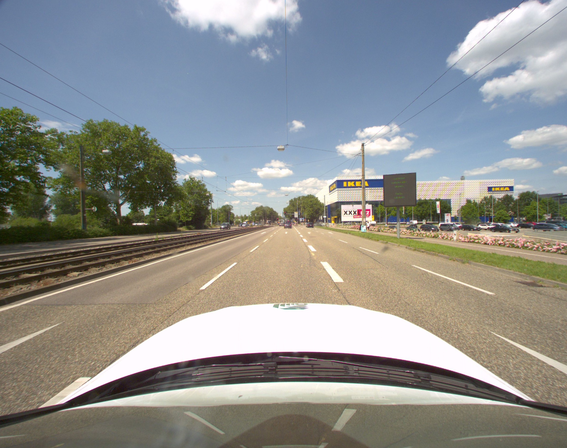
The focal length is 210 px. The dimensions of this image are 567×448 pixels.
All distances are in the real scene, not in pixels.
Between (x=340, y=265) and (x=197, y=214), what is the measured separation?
62.4m

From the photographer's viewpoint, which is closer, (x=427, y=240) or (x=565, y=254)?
(x=565, y=254)

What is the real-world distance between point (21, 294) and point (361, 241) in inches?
684

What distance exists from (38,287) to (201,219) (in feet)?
197

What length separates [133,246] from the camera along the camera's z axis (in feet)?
44.7

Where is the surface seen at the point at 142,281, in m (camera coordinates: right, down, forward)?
(-3.89, 1.55, 5.71)

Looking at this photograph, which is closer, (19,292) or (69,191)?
(19,292)

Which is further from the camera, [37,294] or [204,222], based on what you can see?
[204,222]

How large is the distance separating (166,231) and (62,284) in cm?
4374

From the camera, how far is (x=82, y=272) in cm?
699

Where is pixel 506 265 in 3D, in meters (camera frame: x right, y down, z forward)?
(7.06, 1.37, 6.82)

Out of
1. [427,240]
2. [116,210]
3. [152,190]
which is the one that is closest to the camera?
[427,240]

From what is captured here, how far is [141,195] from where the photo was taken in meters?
40.2

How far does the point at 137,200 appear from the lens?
38793 mm

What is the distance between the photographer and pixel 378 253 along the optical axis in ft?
34.4

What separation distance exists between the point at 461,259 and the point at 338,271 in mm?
5612

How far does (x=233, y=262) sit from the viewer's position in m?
8.19

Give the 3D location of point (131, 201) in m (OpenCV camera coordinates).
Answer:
(-26.74, -3.57, 36.36)

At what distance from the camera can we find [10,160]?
1983 centimetres

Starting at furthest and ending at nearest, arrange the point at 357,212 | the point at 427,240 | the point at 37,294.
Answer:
the point at 357,212, the point at 427,240, the point at 37,294

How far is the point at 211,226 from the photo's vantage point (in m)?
77.2

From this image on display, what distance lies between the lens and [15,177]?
18.3m

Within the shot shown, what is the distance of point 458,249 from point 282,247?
903 centimetres
